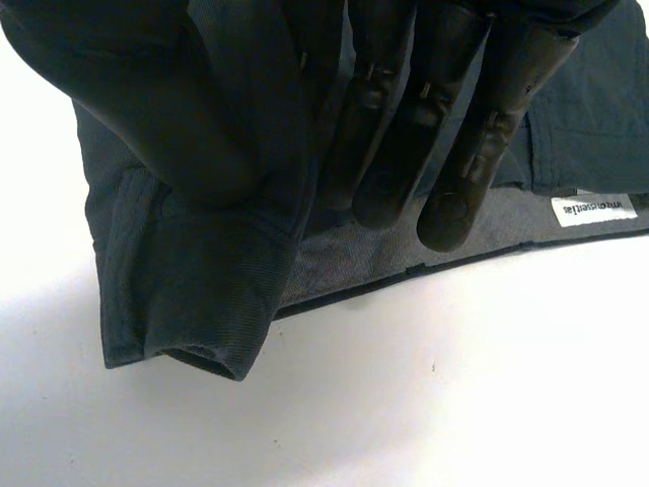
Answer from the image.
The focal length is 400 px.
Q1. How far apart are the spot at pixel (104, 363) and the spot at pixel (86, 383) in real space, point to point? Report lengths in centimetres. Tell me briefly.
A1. I'd say 1.1 cm.

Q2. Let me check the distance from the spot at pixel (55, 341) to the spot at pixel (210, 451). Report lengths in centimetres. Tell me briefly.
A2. That's roughly 6.0 cm.

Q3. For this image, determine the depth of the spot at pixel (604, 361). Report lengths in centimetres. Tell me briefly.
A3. Looks like 19.5 cm.

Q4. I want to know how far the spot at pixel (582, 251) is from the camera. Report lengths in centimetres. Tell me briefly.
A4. Somewhere near 21.6 cm.

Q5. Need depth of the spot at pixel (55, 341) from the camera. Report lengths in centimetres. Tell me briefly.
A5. Roughly 12.5 cm.

